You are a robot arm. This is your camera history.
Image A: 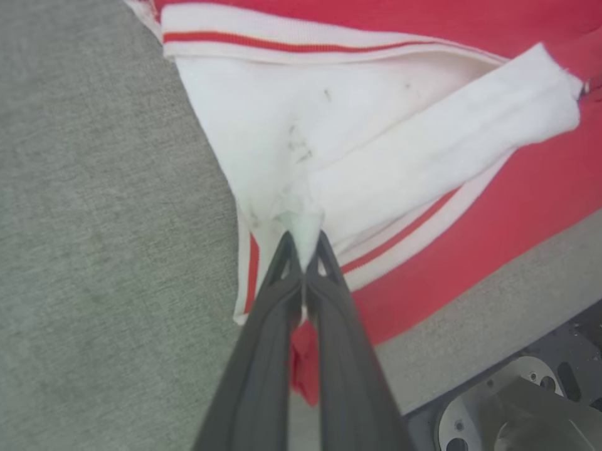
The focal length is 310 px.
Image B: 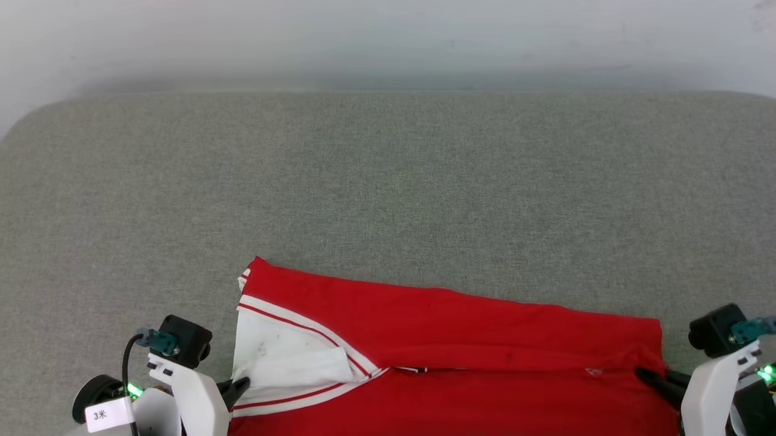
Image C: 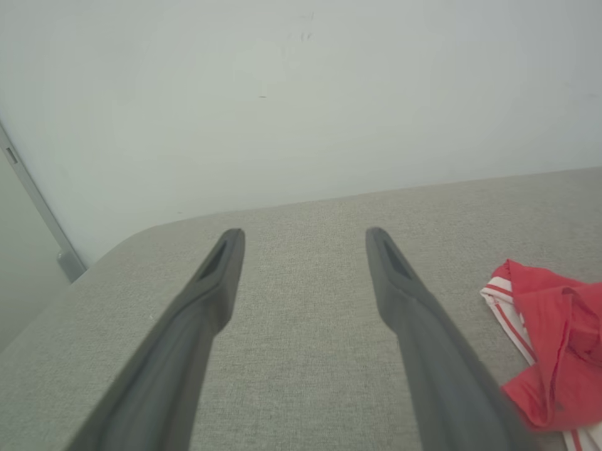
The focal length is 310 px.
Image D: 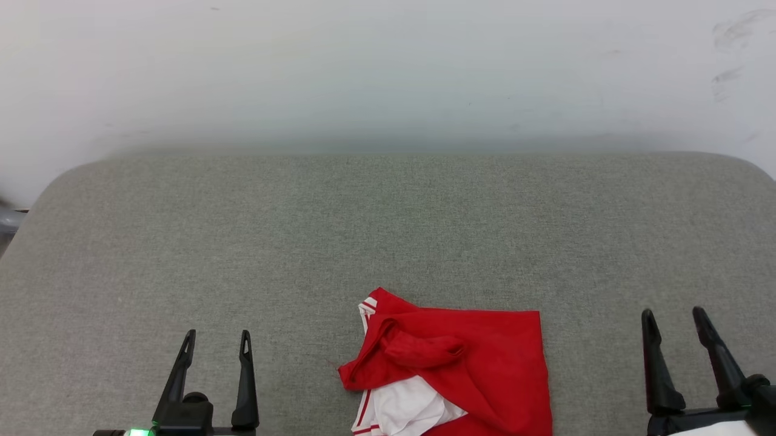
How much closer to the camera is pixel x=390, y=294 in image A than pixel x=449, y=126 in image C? 46.8 centimeters
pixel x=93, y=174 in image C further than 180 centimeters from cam no
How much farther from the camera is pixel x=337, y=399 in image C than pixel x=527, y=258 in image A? 6.1 centimeters
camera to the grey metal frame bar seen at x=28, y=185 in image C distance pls 76.3 centimeters
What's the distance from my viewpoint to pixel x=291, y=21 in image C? 54.6 centimeters
